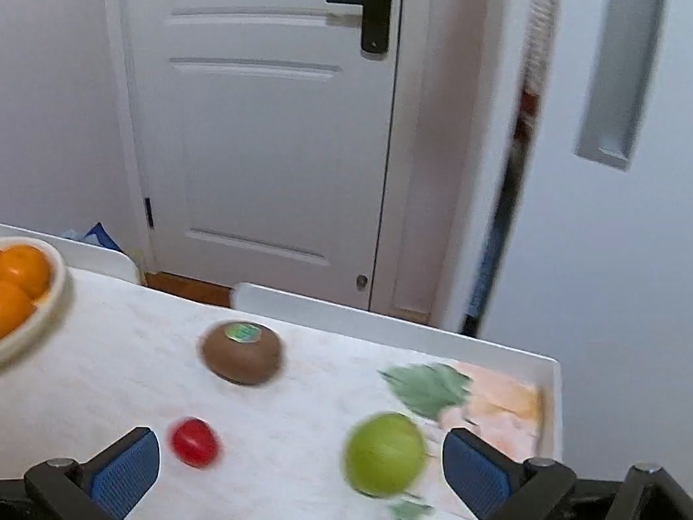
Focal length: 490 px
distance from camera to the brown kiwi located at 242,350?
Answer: About 0.355 m.
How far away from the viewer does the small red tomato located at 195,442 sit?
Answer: About 0.307 m.
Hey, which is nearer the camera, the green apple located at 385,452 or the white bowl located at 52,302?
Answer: The green apple.
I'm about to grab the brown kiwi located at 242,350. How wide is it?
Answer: About 0.065 m.
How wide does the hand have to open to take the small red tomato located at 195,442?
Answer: About 0.036 m.
